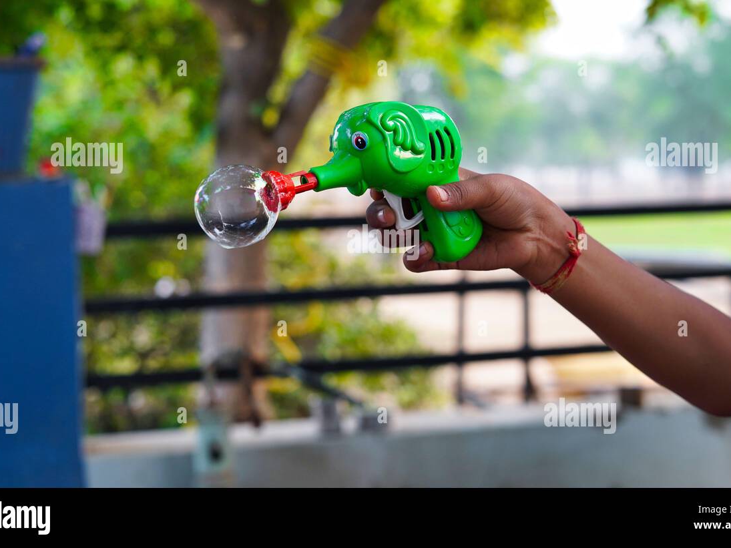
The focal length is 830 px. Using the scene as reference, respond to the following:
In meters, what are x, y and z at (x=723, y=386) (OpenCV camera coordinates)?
(0.39, 0.12, 0.90)

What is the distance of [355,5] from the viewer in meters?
2.59

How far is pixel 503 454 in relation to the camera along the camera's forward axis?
2.28m

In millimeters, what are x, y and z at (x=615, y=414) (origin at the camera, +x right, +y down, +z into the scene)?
(692, 391, 2285)

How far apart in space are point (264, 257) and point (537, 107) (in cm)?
2202

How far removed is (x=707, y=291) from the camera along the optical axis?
12478 mm

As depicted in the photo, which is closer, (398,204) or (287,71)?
(398,204)

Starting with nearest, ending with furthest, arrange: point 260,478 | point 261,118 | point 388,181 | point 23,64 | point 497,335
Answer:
point 388,181
point 23,64
point 260,478
point 261,118
point 497,335

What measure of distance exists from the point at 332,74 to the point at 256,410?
3.86 feet

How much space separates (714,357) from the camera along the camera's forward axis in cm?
88

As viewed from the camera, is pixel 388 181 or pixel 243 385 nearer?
pixel 388 181

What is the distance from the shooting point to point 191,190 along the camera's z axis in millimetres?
4223

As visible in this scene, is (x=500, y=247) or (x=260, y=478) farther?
(x=260, y=478)

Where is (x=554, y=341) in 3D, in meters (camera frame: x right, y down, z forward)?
(2.18, 0.78, 9.53)

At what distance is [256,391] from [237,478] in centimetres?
116

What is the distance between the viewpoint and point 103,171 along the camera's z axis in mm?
4118

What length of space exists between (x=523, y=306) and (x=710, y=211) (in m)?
0.66

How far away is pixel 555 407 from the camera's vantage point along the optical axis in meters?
2.30

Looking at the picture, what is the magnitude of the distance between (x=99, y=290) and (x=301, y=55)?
5.48 feet

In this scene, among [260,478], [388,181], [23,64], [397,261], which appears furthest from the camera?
[397,261]

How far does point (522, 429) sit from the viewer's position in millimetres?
2274

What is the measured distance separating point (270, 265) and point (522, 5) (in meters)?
2.09

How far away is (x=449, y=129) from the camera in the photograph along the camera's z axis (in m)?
0.78
